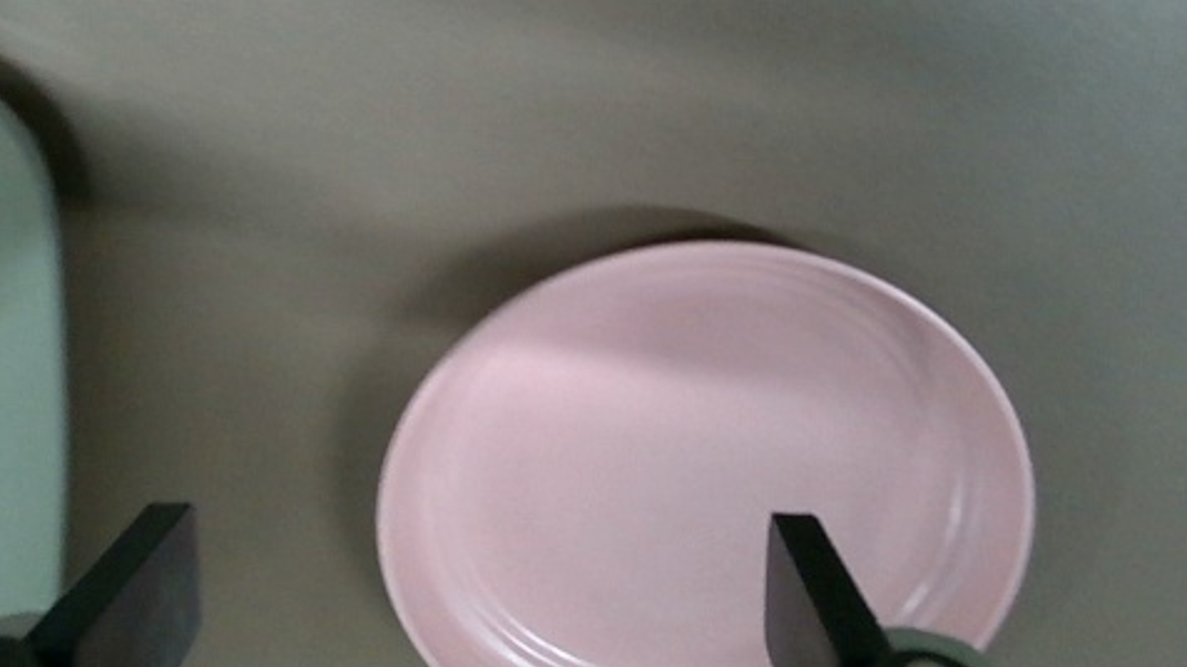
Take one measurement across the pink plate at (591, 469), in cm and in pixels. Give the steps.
Real span ≈ 19.5 cm
Opposite edges: (417, 646), (973, 351)
Span in pixels = √((973 − 417)² + (646 − 351)²) = 629 px
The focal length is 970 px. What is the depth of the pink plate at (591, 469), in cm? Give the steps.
Distance = focal length × real span ÷ span in pixels = 970 × 19.5 ÷ 629 = 30.1 cm
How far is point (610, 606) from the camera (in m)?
0.328
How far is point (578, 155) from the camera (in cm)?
27.9
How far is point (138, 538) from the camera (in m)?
0.136
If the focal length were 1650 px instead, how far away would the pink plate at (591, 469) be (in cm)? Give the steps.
Distance = focal length × real span ÷ span in pixels = 1650 × 19.5 ÷ 629 = 51.2 cm
